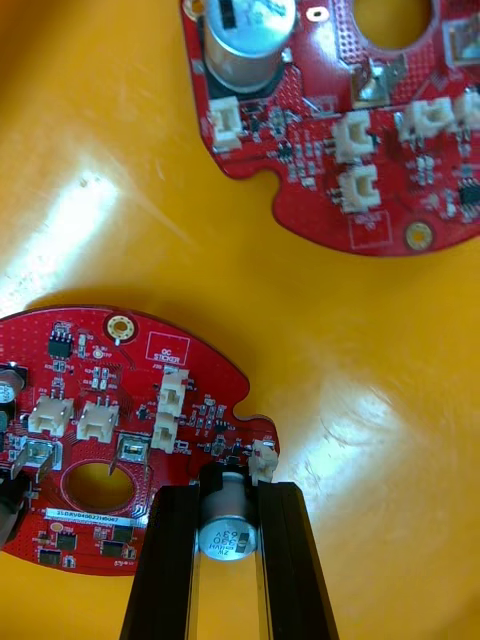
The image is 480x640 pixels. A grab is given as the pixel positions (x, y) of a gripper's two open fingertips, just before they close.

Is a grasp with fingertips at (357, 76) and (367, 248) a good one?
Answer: Yes

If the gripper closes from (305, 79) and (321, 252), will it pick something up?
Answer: No

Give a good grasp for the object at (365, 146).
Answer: [[347, 57], [355, 267]]

